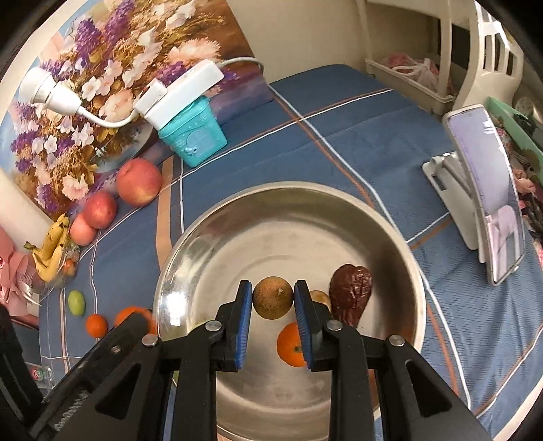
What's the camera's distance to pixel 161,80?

0.226 m

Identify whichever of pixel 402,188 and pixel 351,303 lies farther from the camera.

pixel 402,188

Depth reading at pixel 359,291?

0.132 m

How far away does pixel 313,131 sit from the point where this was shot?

0.247 m

